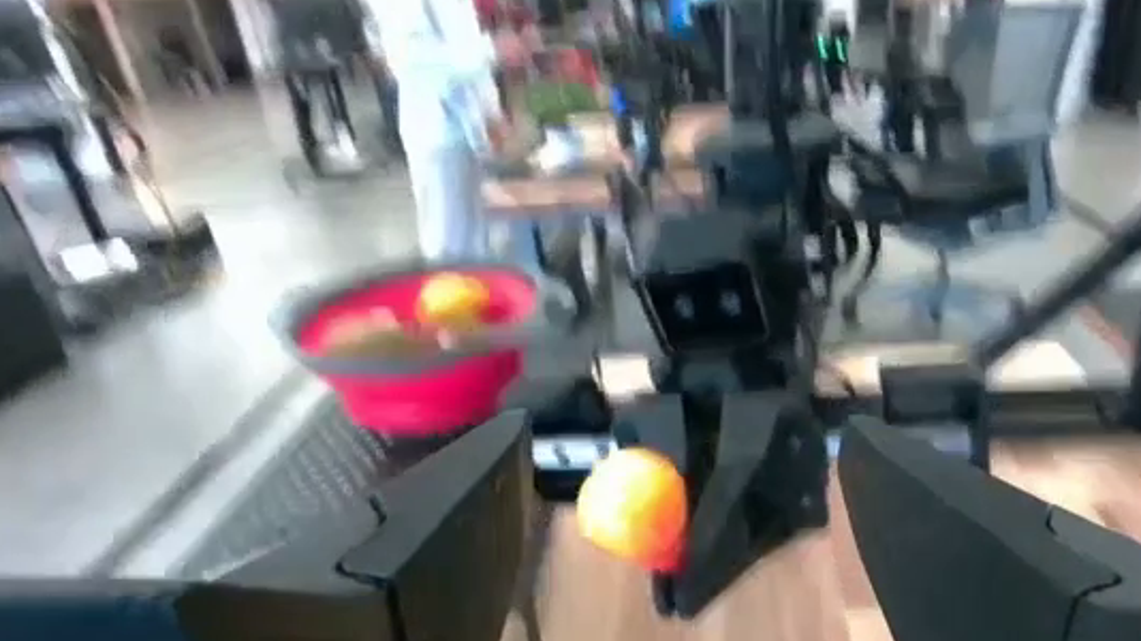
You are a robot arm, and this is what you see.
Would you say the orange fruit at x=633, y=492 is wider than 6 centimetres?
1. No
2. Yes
1. No
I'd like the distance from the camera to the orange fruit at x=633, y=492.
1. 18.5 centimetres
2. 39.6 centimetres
1. 18.5 centimetres
